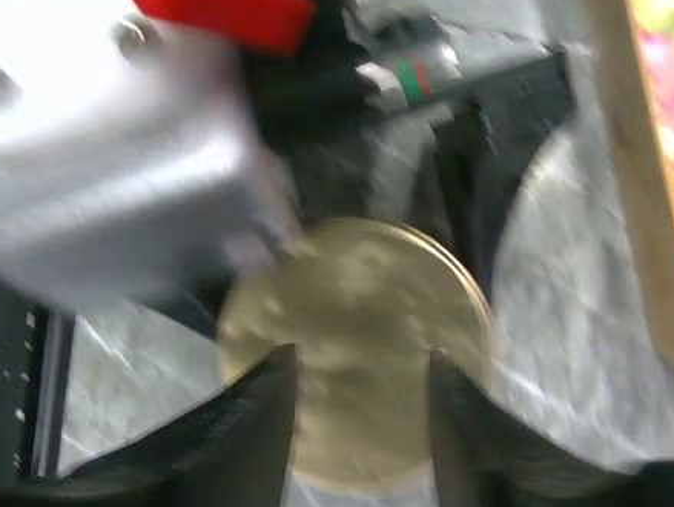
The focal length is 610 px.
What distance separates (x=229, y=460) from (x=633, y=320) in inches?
7.72

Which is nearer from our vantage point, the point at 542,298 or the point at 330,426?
the point at 330,426

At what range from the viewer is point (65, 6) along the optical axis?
8.6 centimetres

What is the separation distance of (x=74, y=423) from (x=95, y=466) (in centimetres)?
20.8

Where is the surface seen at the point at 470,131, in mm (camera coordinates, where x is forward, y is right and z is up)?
(157, 35, 32)

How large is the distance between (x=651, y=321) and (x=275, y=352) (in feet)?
0.535

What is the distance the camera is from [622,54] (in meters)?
0.199

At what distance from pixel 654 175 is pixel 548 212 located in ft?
0.156

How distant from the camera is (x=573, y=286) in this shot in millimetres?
233

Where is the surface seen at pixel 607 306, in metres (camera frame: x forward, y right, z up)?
(0.231, 0.107, -0.021)

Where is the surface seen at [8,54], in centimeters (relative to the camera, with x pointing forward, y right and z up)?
(8.7, -4.5, 2.7)

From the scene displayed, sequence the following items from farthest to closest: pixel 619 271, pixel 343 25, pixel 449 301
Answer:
pixel 619 271
pixel 449 301
pixel 343 25

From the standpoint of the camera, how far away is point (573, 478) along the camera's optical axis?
2.65 inches

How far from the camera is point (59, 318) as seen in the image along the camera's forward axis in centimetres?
26.3

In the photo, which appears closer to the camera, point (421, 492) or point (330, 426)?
point (330, 426)

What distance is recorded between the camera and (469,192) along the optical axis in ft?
0.572

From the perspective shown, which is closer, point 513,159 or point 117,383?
point 513,159

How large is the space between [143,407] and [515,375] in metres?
0.156

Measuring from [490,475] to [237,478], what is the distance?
0.039 m

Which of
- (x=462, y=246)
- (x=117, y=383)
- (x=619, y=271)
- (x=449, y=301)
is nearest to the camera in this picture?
(x=449, y=301)

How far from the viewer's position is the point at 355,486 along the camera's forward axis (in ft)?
0.571

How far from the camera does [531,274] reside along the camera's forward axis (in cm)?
23.5

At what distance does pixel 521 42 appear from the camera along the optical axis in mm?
235
